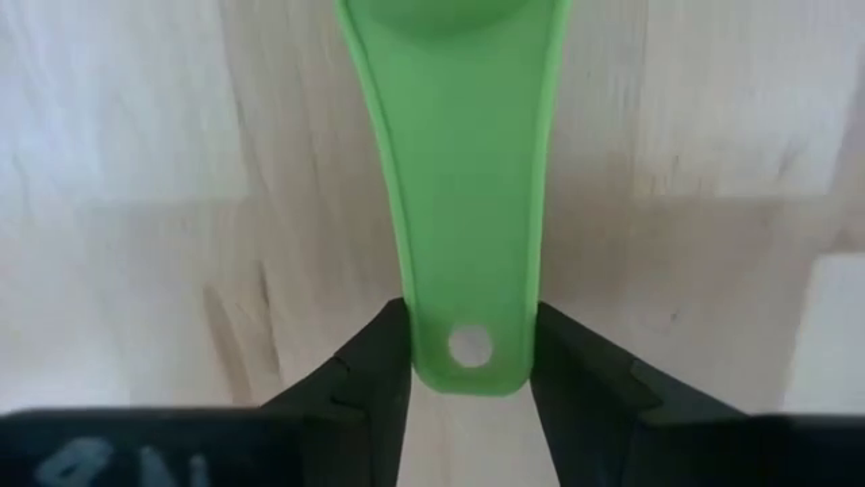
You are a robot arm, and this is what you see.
For the fingers to line up with the green measuring cup at (x=454, y=56), the hand should shift 0.6 centimeters left.
